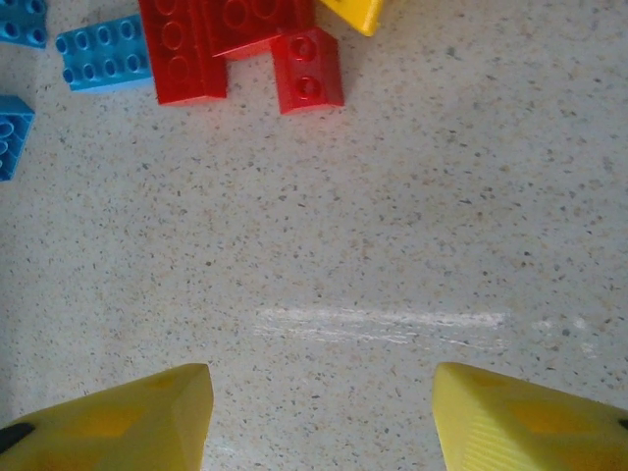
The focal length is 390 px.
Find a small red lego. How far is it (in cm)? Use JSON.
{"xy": [306, 59], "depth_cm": 16.5}
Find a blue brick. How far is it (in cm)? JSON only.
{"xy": [105, 54], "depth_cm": 21.0}
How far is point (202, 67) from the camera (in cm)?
18.9
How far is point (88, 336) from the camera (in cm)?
31.2
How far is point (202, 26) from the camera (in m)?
0.185
